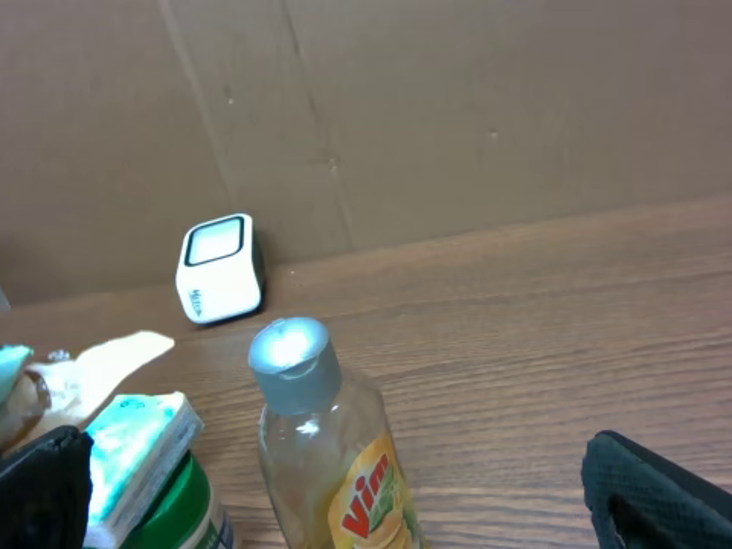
(1) The surface at column 255, row 41 and the surface at column 14, row 468: which one is nearer to the camera?
Solution: surface at column 14, row 468
(2) If I'm looking through this camera, how far away is the surface at column 141, row 435 in centimeters? Digits only.
Solution: 23.6
(3) Could you check if the surface at column 102, row 32 is closer to the camera than 33 centimetres?
Solution: Nope
(4) Calculate the distance from the surface at column 255, row 41 to the surface at column 102, row 32. I need it in centimeters. Digits only.
Solution: 19.2
(5) Checking: how far is the surface at column 610, row 398 from my camera right now in centimeters? Digits only.
Solution: 33.2
